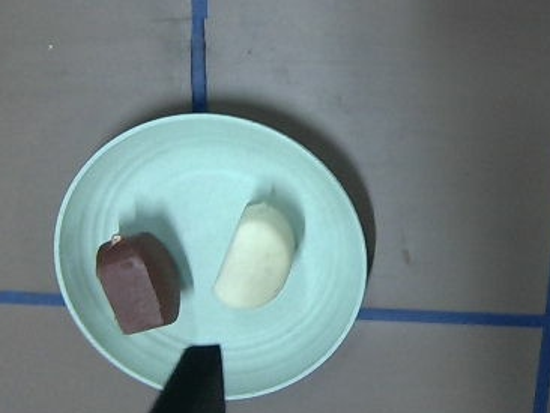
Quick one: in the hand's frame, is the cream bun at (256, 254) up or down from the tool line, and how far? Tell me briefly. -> The gripper should go 5.8 cm down.
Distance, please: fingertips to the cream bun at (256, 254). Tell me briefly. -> approx 27.9 cm
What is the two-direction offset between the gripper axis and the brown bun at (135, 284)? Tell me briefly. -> Shift 16.0 cm to the left and 7.7 cm down.
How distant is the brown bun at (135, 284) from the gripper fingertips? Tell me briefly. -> The fingertips are 31.4 cm from the brown bun at (135, 284).
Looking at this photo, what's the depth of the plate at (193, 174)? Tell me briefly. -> I'd estimate 45.2 cm.
